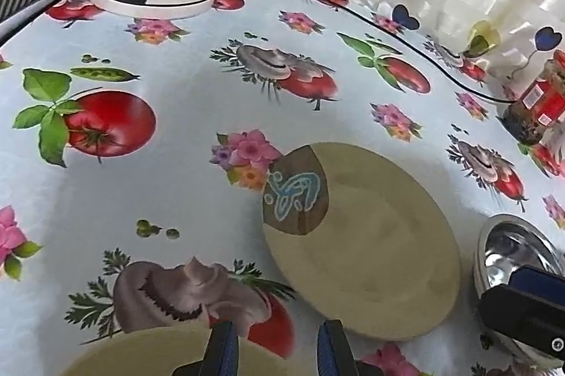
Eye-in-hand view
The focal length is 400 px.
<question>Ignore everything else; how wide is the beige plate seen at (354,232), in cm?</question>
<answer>Around 14.8 cm, I'd say.</answer>
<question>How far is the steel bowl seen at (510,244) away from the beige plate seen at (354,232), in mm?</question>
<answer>Somewhere around 138 mm.</answer>
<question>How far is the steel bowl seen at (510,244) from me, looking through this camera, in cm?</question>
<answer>Looks like 28.2 cm.</answer>
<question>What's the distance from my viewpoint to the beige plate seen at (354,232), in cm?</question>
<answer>Roughly 26.3 cm.</answer>
